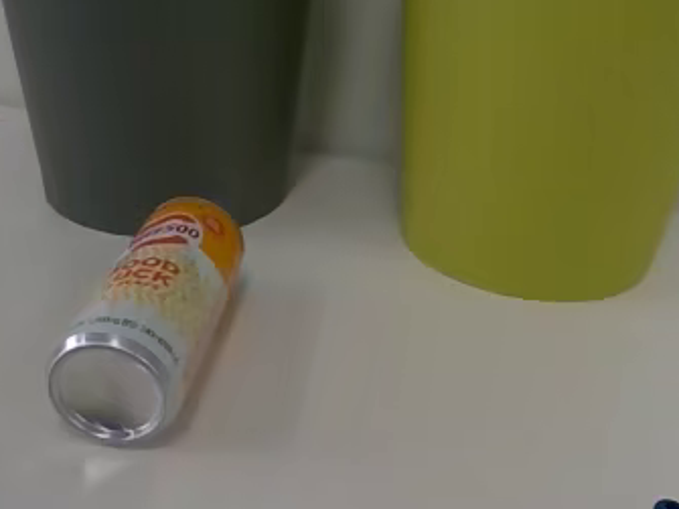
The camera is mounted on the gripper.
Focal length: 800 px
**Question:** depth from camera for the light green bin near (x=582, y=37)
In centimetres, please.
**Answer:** 35.8 cm.

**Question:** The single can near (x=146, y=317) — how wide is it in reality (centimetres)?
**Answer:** 5.0 cm.

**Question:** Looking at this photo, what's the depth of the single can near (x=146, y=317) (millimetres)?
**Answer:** 307 mm.

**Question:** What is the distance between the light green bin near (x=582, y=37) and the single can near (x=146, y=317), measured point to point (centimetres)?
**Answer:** 22.7 cm.

